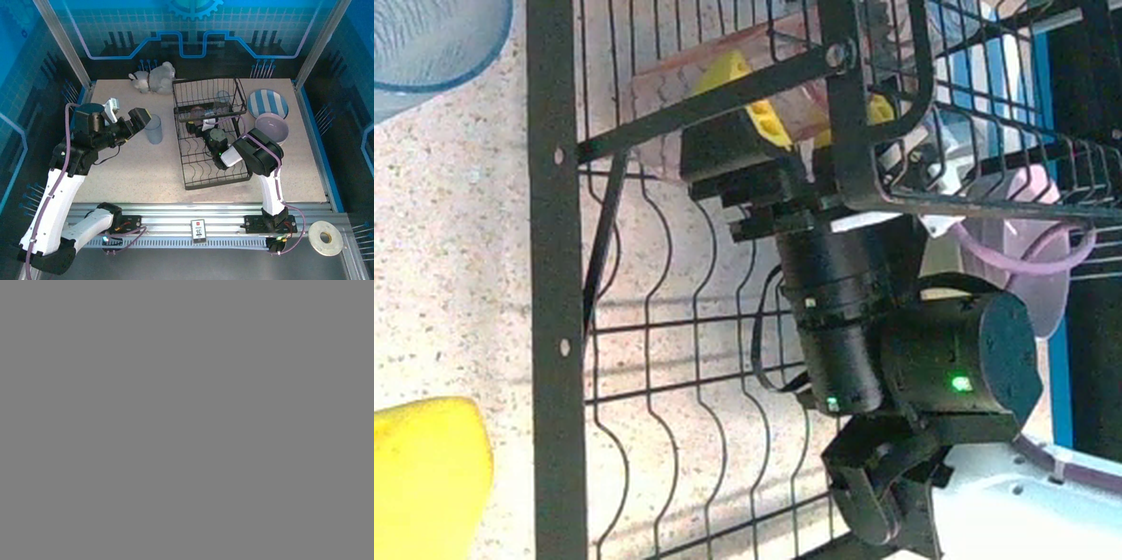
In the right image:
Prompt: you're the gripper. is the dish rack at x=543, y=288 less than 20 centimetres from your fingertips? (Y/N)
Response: N

